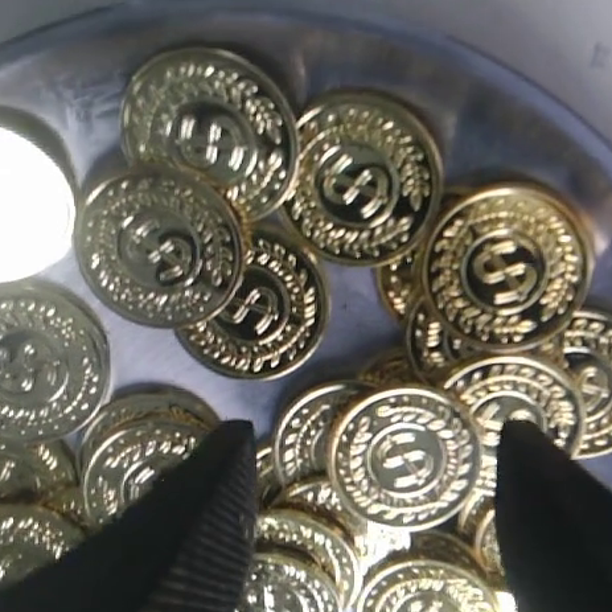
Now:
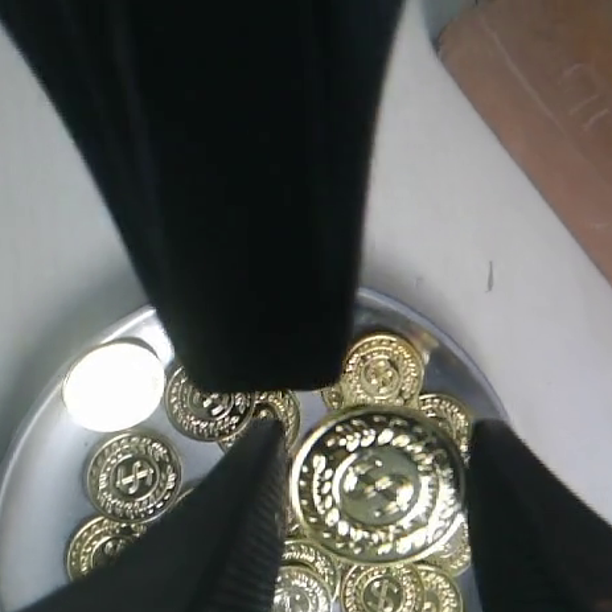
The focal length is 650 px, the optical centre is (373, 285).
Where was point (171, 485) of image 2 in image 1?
[90, 389]
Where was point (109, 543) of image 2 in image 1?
out of view
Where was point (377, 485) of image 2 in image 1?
moved
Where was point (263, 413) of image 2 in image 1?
[257, 290]
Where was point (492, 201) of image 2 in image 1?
out of view
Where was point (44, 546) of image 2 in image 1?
out of view
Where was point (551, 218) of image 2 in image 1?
out of view
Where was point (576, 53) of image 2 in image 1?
out of view
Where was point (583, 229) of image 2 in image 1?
out of view
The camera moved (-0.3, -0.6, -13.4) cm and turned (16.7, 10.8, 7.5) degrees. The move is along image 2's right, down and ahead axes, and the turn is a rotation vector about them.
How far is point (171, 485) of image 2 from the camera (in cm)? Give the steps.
Same point in image 1: (90, 389)
Lens distortion: small
With the camera's turn undone = (90, 389) rotated by (-16.7, -10.8, -7.5) degrees = (-81, 681)
Parallax in x = -81 − 171 = -252 px
Pixels from centre = -81 − 373 = -454 px
Depth = (focal length × move right − pixels from centre × move ahead) / parallax = (650 × (-0.3) − (-454) × (-13.4)) / (-252) = (-195 − 6083.6) / (-252) = -6278.6 / (-252) = 24.9 cm
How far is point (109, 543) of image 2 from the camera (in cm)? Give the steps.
Same point in image 1: out of view, so can't triangulate
Estimated depth ≈ 24.2 cm
